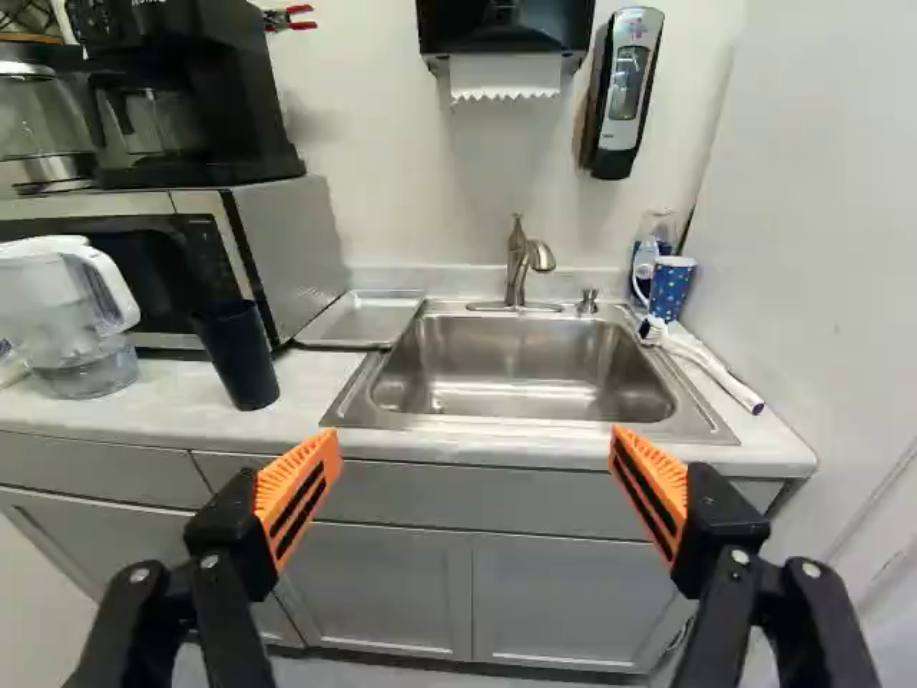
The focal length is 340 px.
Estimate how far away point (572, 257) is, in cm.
88.4
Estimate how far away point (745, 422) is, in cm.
48.9
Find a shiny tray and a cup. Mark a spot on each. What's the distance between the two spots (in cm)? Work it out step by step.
Shiny tray: pixel (361, 320), depth ≈ 78.6 cm
Cup: pixel (239, 357), depth ≈ 47.9 cm
Gap in the image plane ≈ 11.5 cm
Depth gap = 78.6 − 47.9 = 30.7 cm
Straight-line distance = √(gap in the image plane² + depth gap²) = √(11.5² + 30.7²) = 32.8 cm
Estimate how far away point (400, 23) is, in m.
0.670
